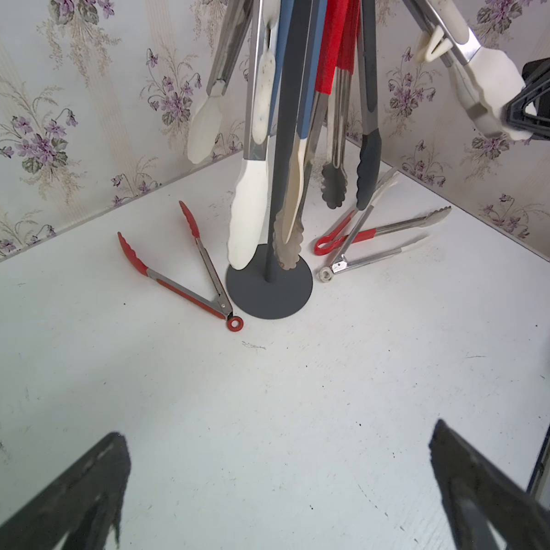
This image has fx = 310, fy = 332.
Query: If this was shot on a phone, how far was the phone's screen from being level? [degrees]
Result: 38
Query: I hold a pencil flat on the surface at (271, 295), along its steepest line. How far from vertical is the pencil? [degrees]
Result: 90
